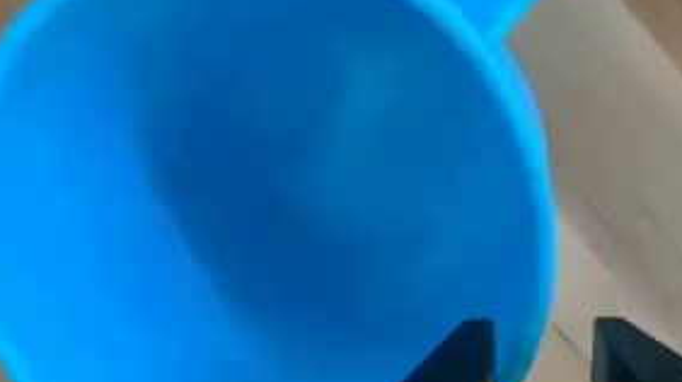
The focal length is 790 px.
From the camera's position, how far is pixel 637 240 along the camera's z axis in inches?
7.26

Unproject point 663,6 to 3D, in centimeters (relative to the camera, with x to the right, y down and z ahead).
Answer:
(7.4, -4.3, 17.3)

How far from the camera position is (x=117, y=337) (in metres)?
0.126

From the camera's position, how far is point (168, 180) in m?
0.142

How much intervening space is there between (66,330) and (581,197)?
12.0 centimetres

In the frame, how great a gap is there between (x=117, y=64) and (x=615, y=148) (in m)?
0.115

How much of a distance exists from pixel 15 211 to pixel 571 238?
0.410 feet

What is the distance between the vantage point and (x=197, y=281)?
5.72 inches

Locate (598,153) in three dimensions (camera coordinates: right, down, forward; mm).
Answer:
(62, -9, 183)

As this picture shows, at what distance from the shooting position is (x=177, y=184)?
0.144 metres

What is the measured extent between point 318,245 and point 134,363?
0.043 m

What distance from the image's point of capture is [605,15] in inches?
6.96

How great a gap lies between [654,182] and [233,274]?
10.1 cm

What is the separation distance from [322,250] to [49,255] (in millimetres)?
52

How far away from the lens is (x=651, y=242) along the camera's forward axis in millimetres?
183

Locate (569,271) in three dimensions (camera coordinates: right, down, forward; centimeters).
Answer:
(5.7, 2.0, 19.0)

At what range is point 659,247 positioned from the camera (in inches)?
7.21

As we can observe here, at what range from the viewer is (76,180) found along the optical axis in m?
0.125
